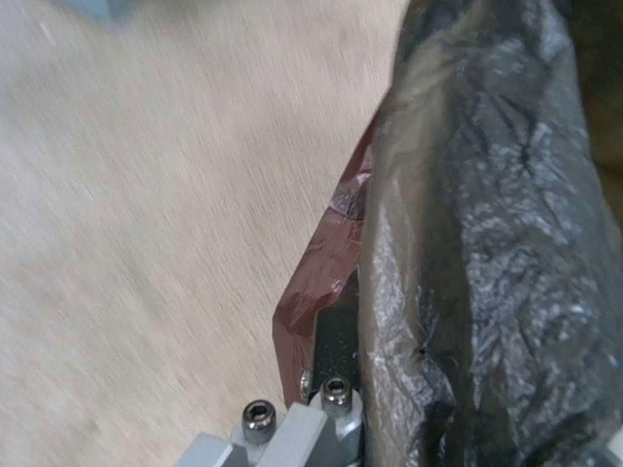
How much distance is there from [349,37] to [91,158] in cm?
27.4

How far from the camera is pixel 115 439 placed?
300 millimetres

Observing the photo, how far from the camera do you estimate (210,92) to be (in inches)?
16.20

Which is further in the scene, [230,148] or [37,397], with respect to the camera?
[230,148]

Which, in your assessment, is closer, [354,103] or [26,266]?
[26,266]

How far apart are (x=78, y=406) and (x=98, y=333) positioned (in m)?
0.042

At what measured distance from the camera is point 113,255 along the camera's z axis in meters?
0.347

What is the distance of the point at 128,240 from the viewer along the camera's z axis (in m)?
0.353

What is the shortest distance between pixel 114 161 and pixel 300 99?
0.178 m

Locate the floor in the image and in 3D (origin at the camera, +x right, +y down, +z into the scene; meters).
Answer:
(109, 209), at (-0.171, -0.014, 0.360)

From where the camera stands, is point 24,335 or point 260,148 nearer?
point 24,335

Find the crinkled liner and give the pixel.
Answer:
(492, 292)

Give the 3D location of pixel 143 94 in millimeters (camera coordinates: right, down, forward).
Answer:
(-158, -97, 401)

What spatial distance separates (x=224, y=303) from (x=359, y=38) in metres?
0.269

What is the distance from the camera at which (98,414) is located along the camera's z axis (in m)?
0.304

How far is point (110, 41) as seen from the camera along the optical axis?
1.363 feet

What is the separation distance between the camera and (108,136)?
383 mm

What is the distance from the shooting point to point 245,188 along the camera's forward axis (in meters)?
0.382

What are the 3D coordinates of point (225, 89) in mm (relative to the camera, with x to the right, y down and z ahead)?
(-84, -105, 414)
